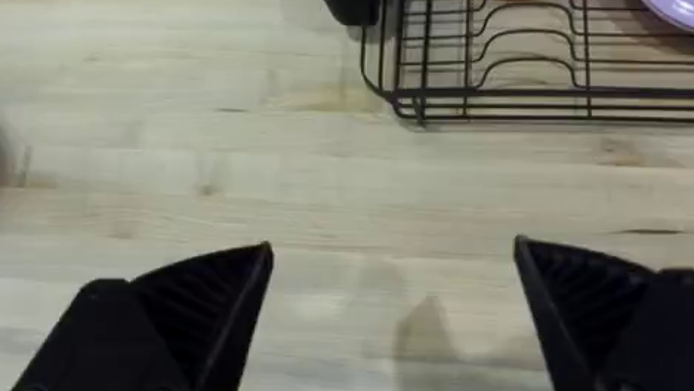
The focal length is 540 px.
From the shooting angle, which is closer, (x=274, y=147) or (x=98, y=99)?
(x=274, y=147)

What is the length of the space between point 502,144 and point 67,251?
0.433m

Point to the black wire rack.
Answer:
[601, 83]

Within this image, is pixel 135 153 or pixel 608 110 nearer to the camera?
pixel 608 110

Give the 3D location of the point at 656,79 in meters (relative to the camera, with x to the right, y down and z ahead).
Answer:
(0.285, -0.107, 0.480)

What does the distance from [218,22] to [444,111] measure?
263mm

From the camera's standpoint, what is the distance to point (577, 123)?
0.484 meters

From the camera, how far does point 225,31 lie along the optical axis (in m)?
0.583

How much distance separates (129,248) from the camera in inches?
21.18

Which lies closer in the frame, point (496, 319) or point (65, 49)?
point (496, 319)

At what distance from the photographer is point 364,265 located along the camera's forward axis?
0.489m

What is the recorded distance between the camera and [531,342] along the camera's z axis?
0.443 m

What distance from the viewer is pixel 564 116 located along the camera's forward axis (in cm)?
48.6

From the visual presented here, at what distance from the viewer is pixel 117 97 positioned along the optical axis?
1.924 ft

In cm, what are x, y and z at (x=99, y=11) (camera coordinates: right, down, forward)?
(-27.3, -20.5, 62.2)

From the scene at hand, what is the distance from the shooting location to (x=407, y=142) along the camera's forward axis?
1.679 ft

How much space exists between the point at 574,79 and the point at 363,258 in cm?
25.8

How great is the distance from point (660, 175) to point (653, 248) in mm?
66
